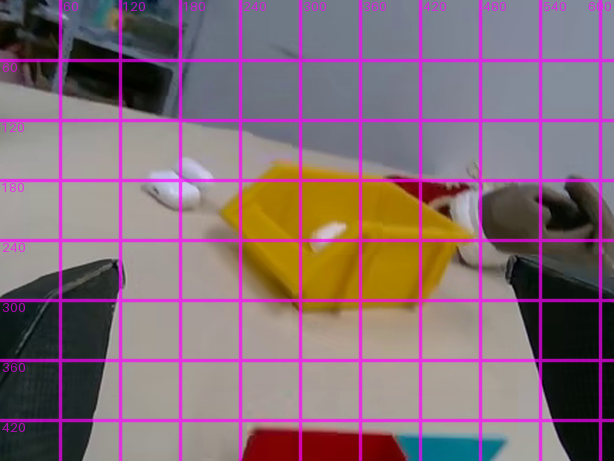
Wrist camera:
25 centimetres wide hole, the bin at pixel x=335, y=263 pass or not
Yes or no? yes
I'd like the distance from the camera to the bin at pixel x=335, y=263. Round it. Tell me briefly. Roughly 41 centimetres.
